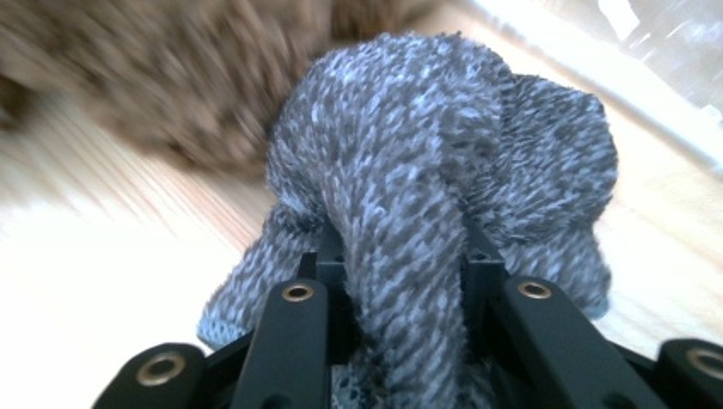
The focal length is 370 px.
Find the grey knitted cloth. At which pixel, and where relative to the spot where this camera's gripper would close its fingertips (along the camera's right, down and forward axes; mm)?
(444,161), offset (8, -16, -35)

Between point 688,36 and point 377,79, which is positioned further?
point 688,36

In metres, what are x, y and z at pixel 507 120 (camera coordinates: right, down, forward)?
(0.043, -0.024, 0.108)

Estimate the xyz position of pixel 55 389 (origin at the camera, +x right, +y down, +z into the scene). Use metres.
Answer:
(-0.090, 0.055, 0.109)

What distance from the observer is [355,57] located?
8.6cm

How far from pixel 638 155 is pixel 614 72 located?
0.041 metres

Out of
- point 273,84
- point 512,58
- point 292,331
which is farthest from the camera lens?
point 512,58

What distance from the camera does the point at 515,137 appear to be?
4.07 inches

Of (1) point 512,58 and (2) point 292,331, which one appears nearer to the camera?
(2) point 292,331

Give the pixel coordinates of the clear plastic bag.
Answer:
[648, 33]

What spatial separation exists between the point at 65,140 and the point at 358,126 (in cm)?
12.8

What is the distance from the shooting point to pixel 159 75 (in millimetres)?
106

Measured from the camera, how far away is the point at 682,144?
14.8 cm

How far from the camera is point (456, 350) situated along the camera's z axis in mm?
70

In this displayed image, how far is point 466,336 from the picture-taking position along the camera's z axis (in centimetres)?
7.6

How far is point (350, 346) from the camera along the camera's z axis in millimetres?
77

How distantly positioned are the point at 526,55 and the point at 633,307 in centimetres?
11.0

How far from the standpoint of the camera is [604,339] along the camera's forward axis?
5.7 centimetres
